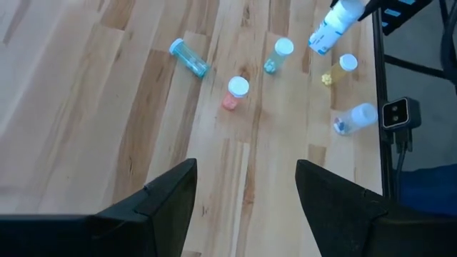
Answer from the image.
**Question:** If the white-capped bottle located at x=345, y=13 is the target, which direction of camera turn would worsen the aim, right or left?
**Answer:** Left.

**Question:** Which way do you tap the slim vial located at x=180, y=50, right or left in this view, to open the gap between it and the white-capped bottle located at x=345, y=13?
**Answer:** Left.

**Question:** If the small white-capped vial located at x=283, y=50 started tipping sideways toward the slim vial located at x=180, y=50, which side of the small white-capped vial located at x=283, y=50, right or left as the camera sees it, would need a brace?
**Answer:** Left.

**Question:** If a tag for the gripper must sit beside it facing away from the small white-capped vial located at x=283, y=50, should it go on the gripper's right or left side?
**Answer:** Left.

